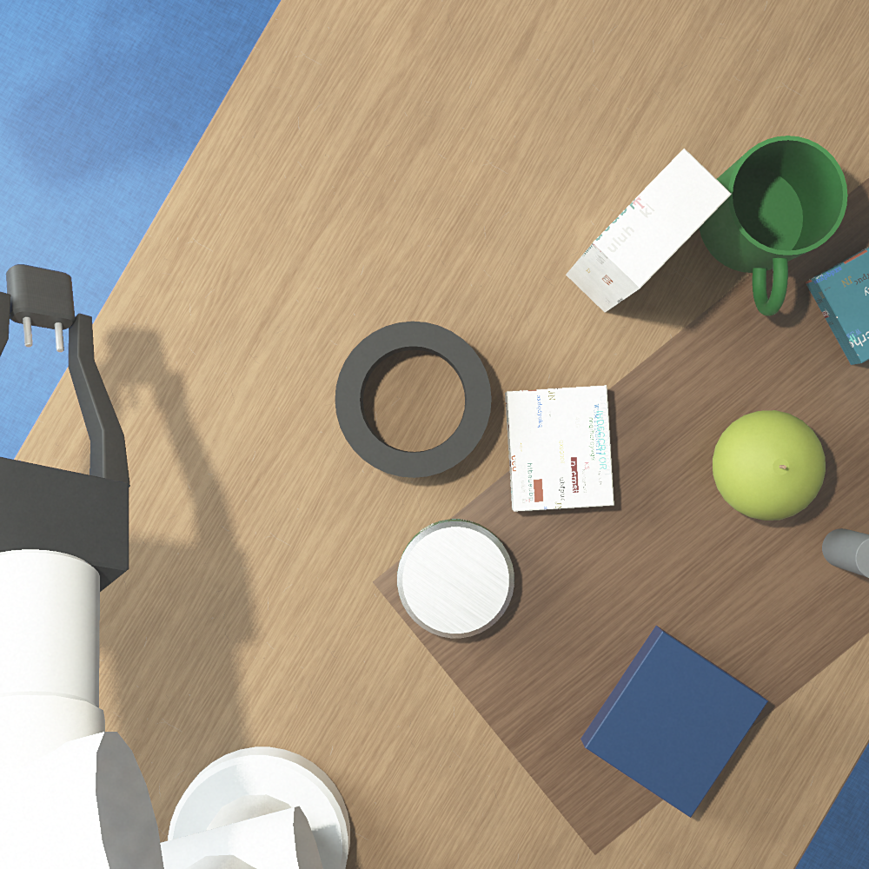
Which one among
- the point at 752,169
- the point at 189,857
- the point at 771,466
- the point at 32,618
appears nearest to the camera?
the point at 32,618

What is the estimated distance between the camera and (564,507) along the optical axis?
1033mm

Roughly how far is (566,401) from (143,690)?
1.249ft

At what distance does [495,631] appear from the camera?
106.4 centimetres

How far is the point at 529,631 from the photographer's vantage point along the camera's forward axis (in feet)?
3.491

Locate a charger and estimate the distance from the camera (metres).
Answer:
(41, 301), 0.813 metres

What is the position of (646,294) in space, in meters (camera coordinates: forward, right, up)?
(1.064, 0.158, 0.105)

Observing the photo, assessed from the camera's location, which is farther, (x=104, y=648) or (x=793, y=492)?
(x=104, y=648)

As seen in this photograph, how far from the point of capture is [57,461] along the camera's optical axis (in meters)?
1.064

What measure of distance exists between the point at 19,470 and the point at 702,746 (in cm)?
54.5

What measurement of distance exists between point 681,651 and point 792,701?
0.338 feet

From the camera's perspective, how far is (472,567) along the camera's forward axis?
102.9cm

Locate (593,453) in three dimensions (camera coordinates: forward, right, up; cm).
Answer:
(103.3, 11.5, -1.4)

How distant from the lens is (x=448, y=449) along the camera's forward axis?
3.333ft

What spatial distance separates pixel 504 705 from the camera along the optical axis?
1.064 meters

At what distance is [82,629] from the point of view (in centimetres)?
71.4

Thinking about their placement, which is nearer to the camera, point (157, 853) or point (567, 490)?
point (157, 853)

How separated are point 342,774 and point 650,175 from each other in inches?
19.80
